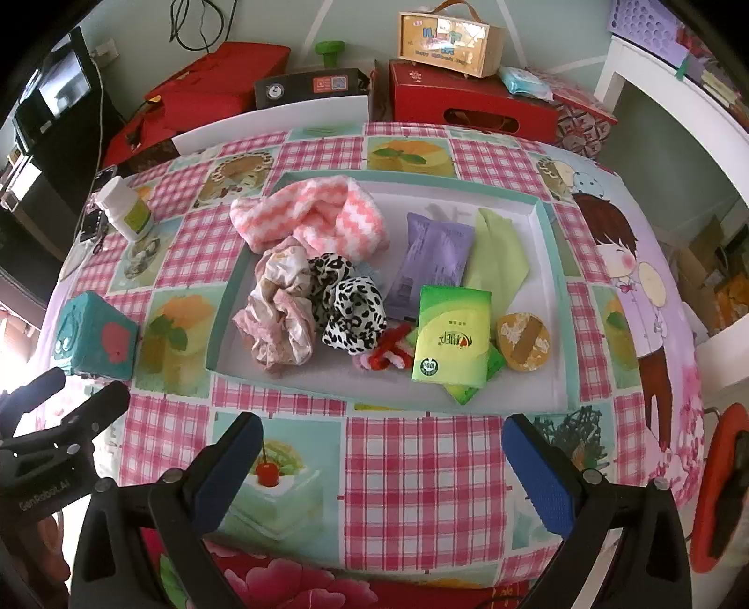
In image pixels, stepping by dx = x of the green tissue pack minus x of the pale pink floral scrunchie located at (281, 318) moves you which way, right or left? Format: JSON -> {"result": "right"}
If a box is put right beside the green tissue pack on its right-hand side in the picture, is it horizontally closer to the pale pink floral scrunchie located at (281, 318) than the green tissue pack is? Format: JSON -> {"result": "no"}
